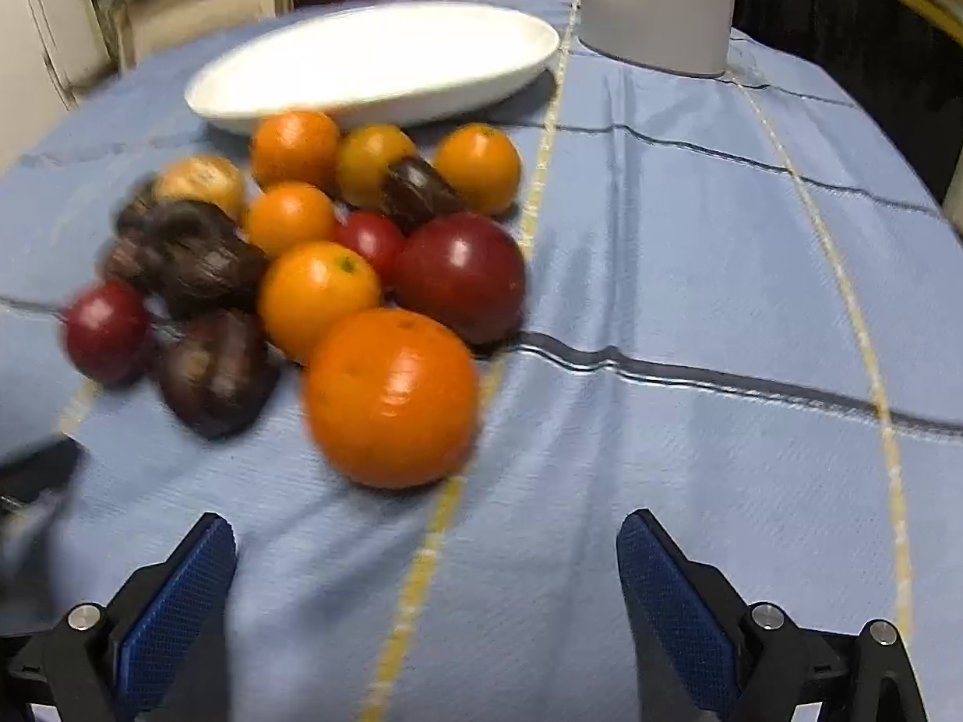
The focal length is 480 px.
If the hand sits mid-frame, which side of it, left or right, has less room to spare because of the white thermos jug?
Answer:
right
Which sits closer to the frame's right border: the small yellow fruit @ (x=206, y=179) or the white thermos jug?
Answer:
the white thermos jug
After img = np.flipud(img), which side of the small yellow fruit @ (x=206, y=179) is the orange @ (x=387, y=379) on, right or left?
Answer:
right
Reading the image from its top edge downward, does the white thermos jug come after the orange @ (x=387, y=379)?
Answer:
no
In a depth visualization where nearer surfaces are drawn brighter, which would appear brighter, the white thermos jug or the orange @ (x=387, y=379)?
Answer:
the orange
